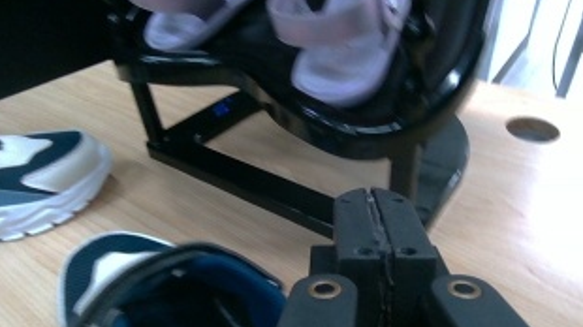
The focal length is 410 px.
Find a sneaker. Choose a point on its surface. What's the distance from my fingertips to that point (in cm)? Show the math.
Where the fingertips would meet: pixel (365, 229), depth ≈ 11.2 cm
Sneaker: pixel (17, 183), depth ≈ 29.1 cm
Forward = object depth − fingertip depth = 29.1 − 11.2 = 17.9 cm
Right of the fingertips ≈ -23.5 cm
Down from the fingertips ≈ -2.0 cm
Distance = √(forward² + right² + down²) = √(17.9² + (-23.5)² + (-2.0)²) = 29.6 cm
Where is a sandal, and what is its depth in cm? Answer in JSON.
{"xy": [345, 34], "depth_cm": 20.0}
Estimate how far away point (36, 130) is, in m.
0.429
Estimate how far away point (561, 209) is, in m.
0.311
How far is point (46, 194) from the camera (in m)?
0.301
